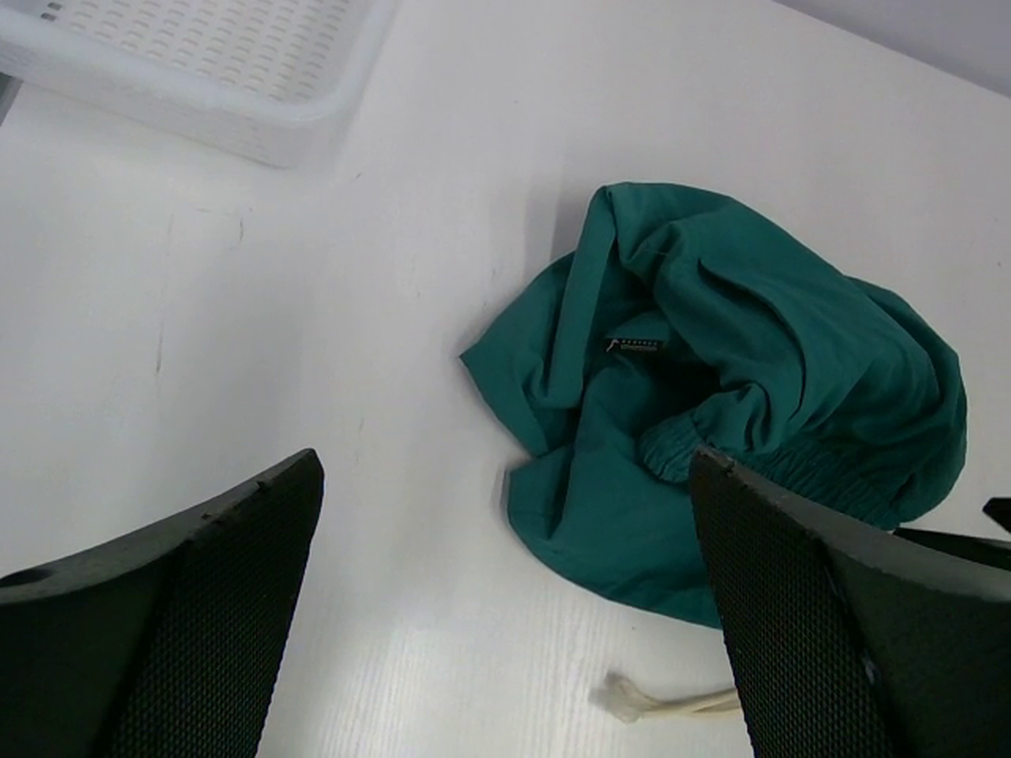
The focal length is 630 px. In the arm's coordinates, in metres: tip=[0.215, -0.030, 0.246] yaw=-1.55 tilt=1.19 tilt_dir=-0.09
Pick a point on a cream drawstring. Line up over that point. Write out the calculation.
Cream drawstring: at (620, 695)
Going straight down, the gripper lands at: (402, 526)
Error right in the picture ≈ 0.140 m
Error up in the picture ≈ -0.102 m
Picture right, in the arm's axes = (cos(yaw), sin(yaw)) = (cos(-1.55), sin(-1.55)) = (0.021, -1.000)
Picture up, in the arm's axes = (-sin(yaw), cos(yaw)) = (1.000, 0.021)
Move = error right × picture right + error up × picture up = 0.140 × (0.021, -1.000) + (-0.102) × (1.000, 0.021) = (-0.099, -0.142) m
Target = tip + move = (0.215, -0.030) + (-0.099, -0.142) = (0.116, -0.172) m
Distance to move = √((-0.099)² + (-0.142)²) = 0.173 m
Lined up already (within 0.02 m)? 0.173 ≥ 0.02, so no
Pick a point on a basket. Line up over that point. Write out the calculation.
Basket: at (258, 79)
Going straight down, the gripper lands at: (402, 526)
Error right in the picture ≈ -0.113 m
Error up in the picture ≈ 0.297 m
Picture right, in the arm's axes = (cos(yaw), sin(yaw)) = (cos(-1.55), sin(-1.55)) = (0.021, -1.000)
Picture up, in the arm's axes = (-sin(yaw), cos(yaw)) = (1.000, 0.021)
Move = error right × picture right + error up × picture up = -0.113 × (0.021, -1.000) + 0.297 × (1.000, 0.021) = (0.295, 0.119) m
Target = tip + move = (0.215, -0.030) + (0.295, 0.119) = (0.510, 0.089) m
Distance to move = √(0.295² + 0.119²) = 0.318 m
Lined up already (within 0.02 m)? 0.318 ≥ 0.02, so no
